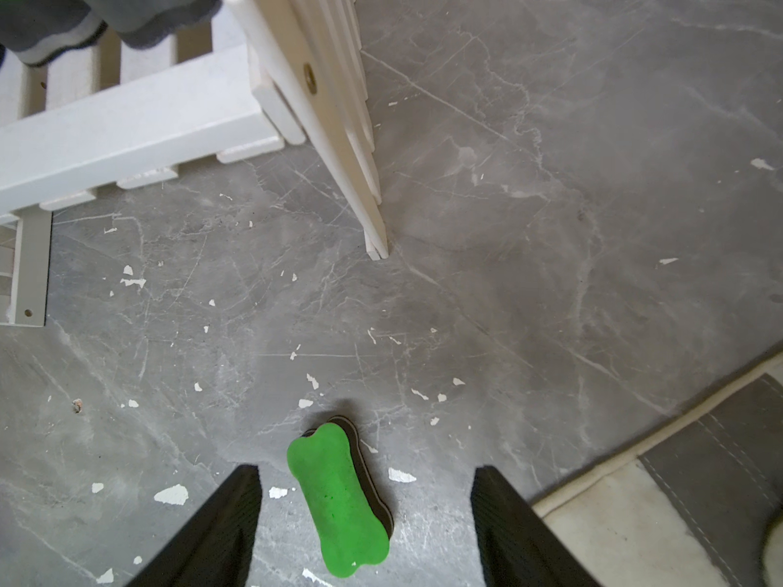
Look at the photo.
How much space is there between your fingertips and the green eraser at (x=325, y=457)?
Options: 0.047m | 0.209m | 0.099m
0.099m
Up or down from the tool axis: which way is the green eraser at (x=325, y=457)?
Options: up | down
down
